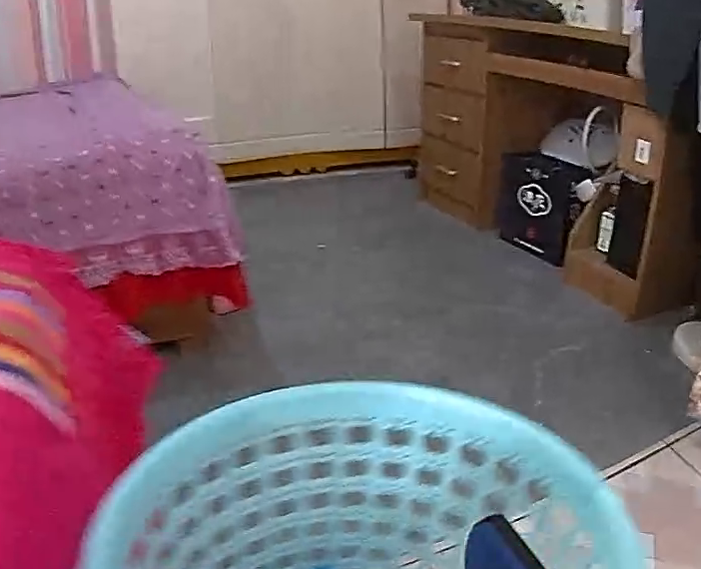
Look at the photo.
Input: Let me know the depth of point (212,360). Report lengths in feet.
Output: I'd say 4.3 feet.
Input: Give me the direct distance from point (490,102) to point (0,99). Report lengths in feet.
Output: Around 6.0 feet, point to point.
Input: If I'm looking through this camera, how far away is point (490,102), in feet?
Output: The depth is 6.5 feet.
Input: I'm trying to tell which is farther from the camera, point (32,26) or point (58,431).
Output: Point (32,26) sits farther back.
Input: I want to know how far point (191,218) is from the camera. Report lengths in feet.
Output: 3.7 feet from the camera.
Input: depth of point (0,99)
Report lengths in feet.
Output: Depth: 6.8 feet.
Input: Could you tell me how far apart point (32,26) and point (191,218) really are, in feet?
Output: Straight line: 7.0 feet.
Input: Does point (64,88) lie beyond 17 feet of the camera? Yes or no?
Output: no
